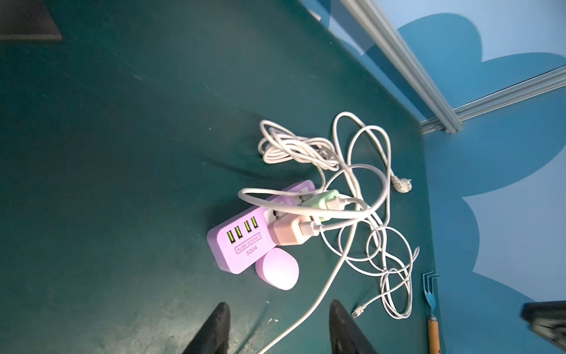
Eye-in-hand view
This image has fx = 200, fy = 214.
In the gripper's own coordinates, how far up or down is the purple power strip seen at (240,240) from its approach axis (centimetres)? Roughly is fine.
It's 5 centimetres down in the gripper's frame.
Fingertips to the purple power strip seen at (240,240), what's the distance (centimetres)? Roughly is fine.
It measures 12 centimetres.
